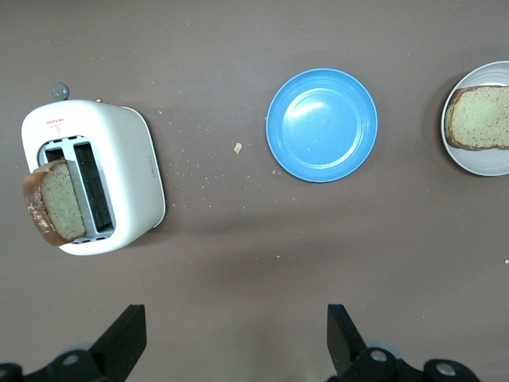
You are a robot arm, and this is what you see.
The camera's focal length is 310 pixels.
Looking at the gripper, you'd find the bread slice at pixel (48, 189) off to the left in this shot.
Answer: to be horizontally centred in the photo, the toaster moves right.
